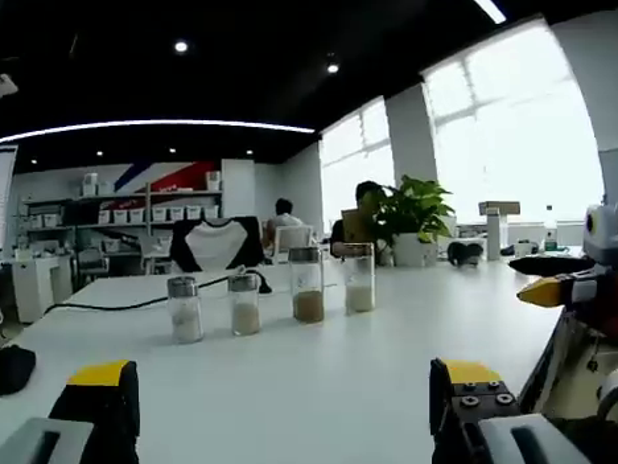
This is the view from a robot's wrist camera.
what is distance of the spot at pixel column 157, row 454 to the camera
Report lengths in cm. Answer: Around 12 cm.
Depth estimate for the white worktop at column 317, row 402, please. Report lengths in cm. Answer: Around 20 cm.
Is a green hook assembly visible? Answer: No.
